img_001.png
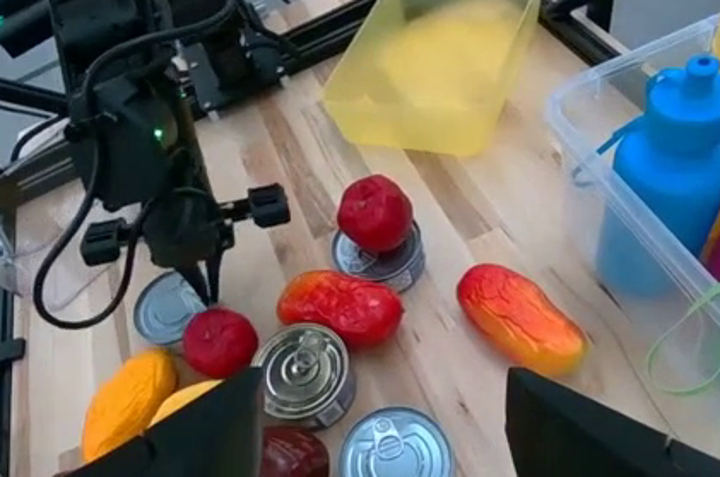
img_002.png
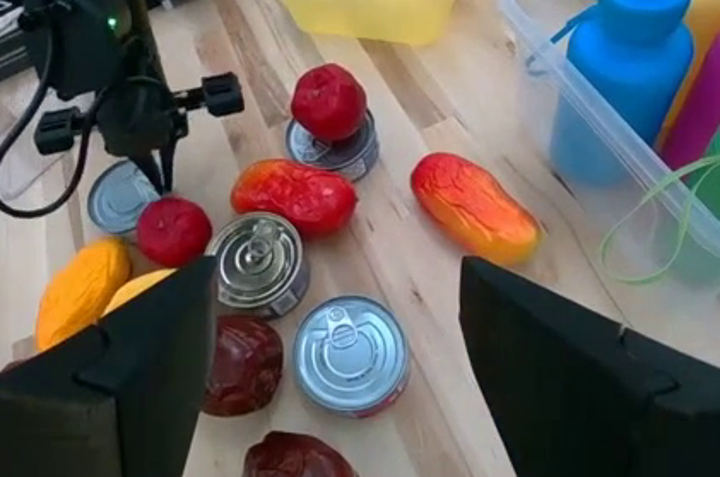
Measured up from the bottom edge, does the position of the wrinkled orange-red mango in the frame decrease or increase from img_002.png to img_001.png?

Decrease

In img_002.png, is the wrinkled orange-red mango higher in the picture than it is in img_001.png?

Yes

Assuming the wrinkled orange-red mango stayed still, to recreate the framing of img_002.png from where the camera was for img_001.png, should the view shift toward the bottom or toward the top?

Toward the bottom

